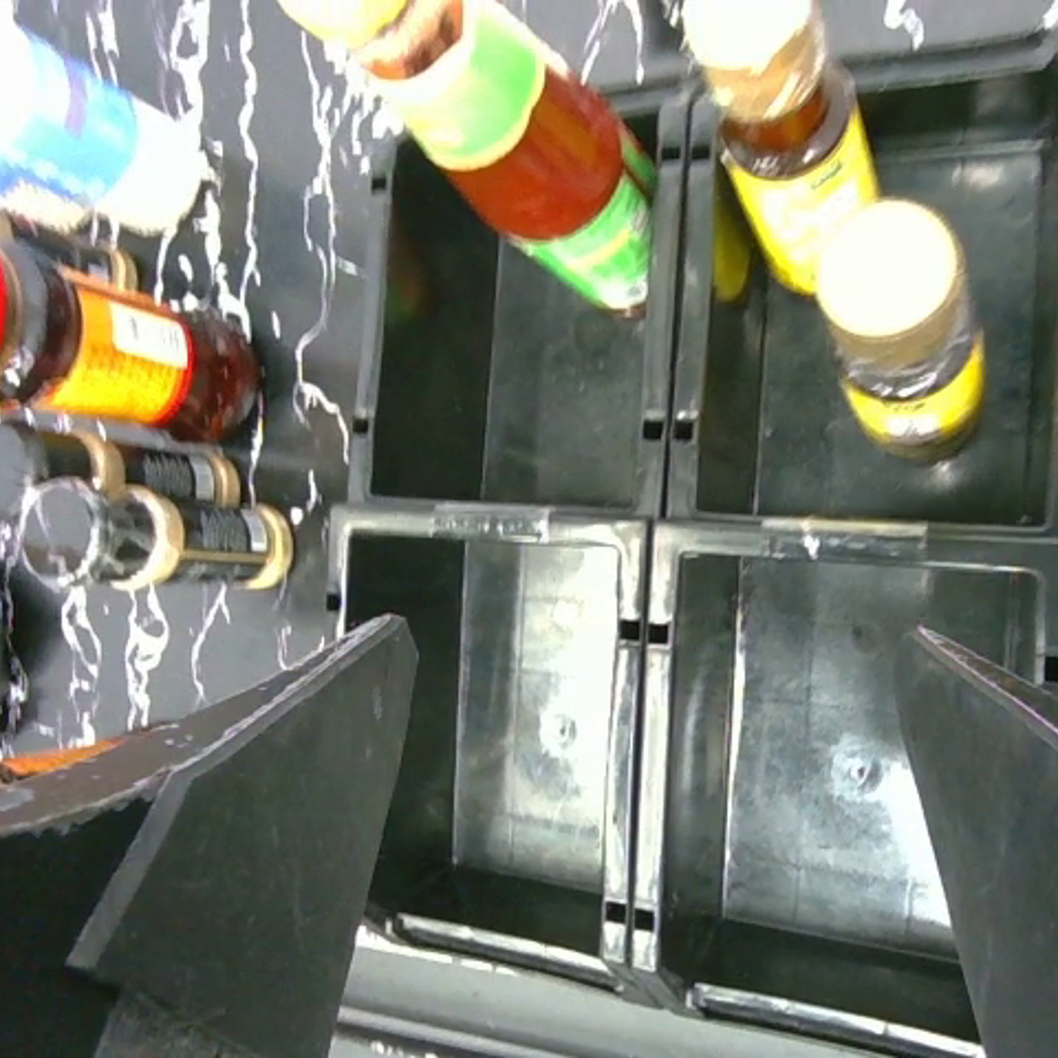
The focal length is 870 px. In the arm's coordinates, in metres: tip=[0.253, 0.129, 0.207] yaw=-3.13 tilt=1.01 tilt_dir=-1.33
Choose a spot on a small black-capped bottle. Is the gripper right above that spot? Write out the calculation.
Small black-capped bottle: at (133, 538)
Spot straight below the gripper: (823, 633)
Gap right in the picture ≈ -0.244 m
Gap up in the picture ≈ 0.037 m
Picture right, in the arm's axes = (cos(yaw), sin(yaw)) = (cos(-3.13), sin(-3.13)) = (-1.000, -0.012)
Picture up, in the arm's axes = (-sin(yaw), cos(yaw)) = (0.012, -1.000)
Move = gap right × picture right + gap up × picture up = -0.244 × (-1.000, -0.012) + 0.037 × (0.012, -1.000) = (0.244, -0.034) m
Goal = tip + move = (0.253, 0.129) + (0.244, -0.034) = (0.497, 0.095) m
Distance to move = √(0.244² + (-0.034)²) = 0.246 m
Lined up (within 0.02 m)? 0.246 ≥ 0.02, so no
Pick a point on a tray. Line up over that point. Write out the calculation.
Tray: at (981, 137)
Spot straight below the gripper: (823, 633)
Gap right in the picture ≈ 0.064 m
Gap up in the picture ≈ 0.177 m
Picture right, in the arm's axes = (cos(yaw), sin(yaw)) = (cos(-3.13), sin(-3.13)) = (-1.000, -0.012)
Picture up, in the arm's axes = (-sin(yaw), cos(yaw)) = (0.012, -1.000)
Move = gap right × picture right + gap up × picture up = 0.064 × (-1.000, -0.012) + 0.177 × (0.012, -1.000) = (-0.062, -0.178) m
Goal = tip + move = (0.253, 0.129) + (-0.062, -0.178) = (0.191, -0.049) m
Distance to move = √((-0.062)² + (-0.178)²) = 0.188 m
Lined up before the move (within 0.02 m)? 0.188 ≥ 0.02, so no
